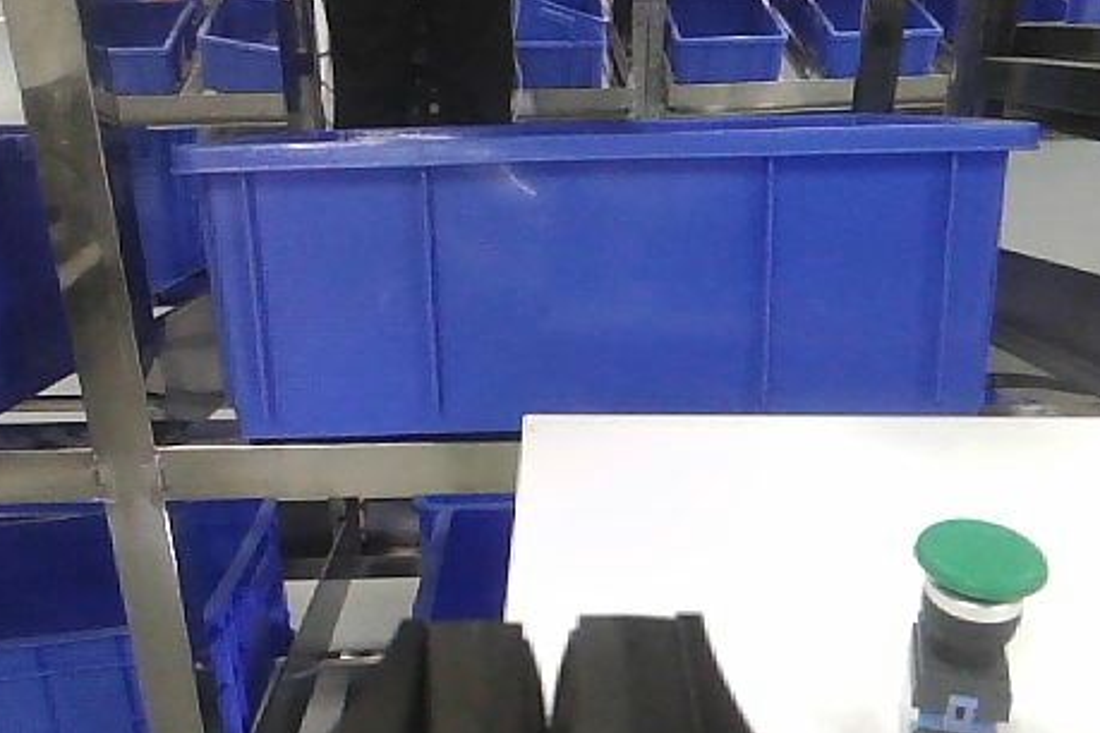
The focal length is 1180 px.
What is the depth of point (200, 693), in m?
0.779
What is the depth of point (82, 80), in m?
0.611
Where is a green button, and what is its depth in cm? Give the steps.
Position in the image: (976, 559)
Endpoints: (919, 560), (1046, 560)
Size in the image = 1046 - 919 = 127 px
True size ≈ 3.7 cm
Distance from the camera = focal length · true size / size in the image = 1180 · 3.7 / 127 = 34.4 cm
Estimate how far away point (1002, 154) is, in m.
0.649
